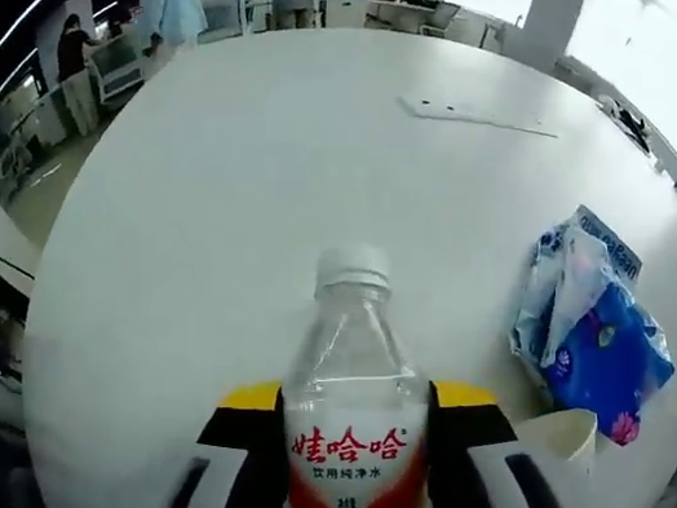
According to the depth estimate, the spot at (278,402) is 3.4 inches from the camera.
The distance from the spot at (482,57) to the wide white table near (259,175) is 32.0 inches.
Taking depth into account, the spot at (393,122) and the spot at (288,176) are 5.5 inches apart.
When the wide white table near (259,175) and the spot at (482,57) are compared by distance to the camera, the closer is the wide white table near (259,175).
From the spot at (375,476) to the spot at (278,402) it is 1.7 inches.
